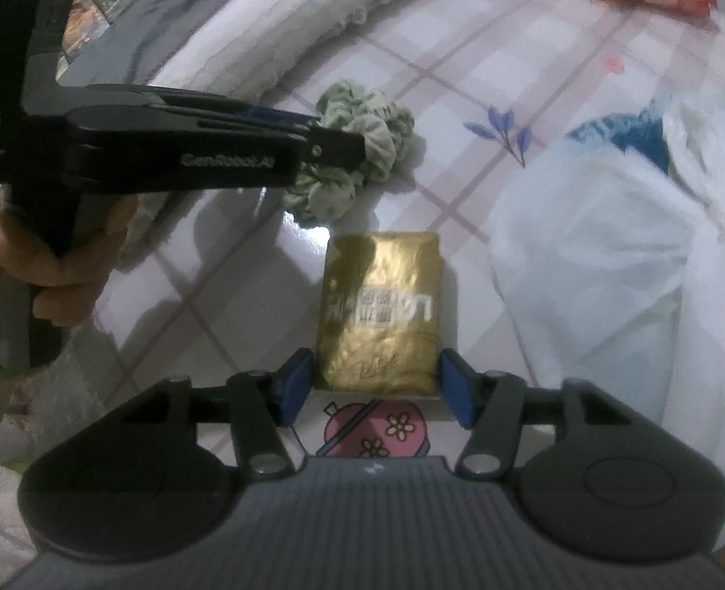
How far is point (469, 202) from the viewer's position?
0.191m

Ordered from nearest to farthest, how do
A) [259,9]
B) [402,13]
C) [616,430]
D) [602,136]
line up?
[616,430] < [602,136] < [259,9] < [402,13]

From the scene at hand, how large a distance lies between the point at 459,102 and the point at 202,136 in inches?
6.86

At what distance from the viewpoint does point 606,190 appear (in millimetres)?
113

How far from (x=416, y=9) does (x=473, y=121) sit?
0.133 metres

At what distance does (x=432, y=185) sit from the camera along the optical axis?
0.199 metres

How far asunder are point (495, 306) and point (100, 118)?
18.7 cm

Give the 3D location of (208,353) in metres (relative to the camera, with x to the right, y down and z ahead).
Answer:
(-0.093, 0.036, 0.204)

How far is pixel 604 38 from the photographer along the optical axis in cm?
19.4

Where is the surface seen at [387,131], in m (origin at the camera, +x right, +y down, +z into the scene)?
(0.012, -0.086, 0.177)

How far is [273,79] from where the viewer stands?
0.724 ft

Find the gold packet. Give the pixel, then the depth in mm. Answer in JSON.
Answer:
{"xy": [381, 311], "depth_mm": 136}

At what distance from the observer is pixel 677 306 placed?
0.082m

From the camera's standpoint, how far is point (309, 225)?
20.7cm

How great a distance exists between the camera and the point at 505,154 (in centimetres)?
19.2

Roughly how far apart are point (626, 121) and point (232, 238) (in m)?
0.256

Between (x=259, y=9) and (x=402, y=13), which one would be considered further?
(x=402, y=13)

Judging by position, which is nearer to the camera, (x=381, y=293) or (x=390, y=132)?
(x=381, y=293)
